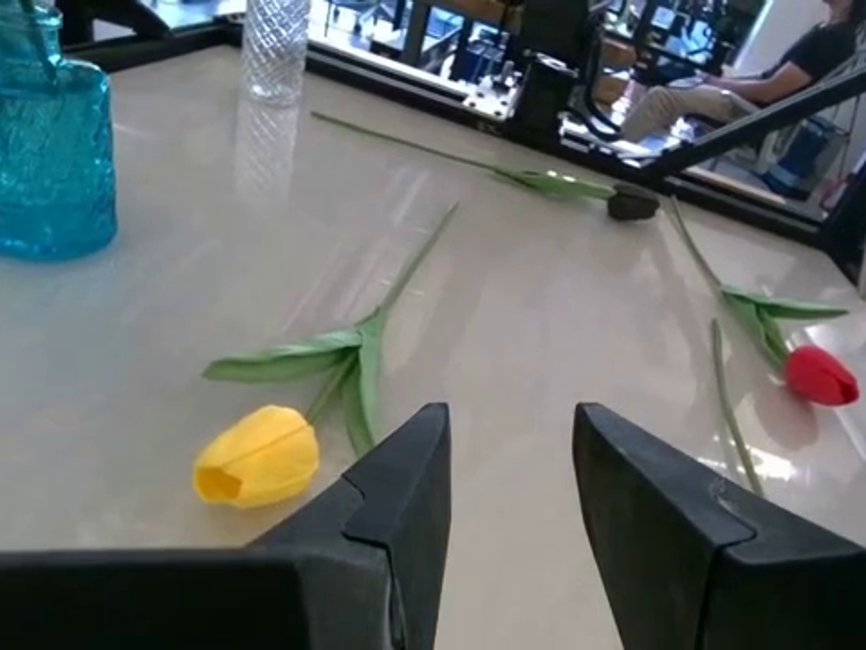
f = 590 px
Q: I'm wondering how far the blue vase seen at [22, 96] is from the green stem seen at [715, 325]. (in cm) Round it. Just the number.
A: 43
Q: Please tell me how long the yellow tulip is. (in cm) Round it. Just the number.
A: 4
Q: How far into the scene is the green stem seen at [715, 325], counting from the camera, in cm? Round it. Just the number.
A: 43
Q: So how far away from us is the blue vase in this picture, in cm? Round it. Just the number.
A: 24
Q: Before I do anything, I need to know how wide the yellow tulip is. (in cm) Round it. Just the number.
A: 3
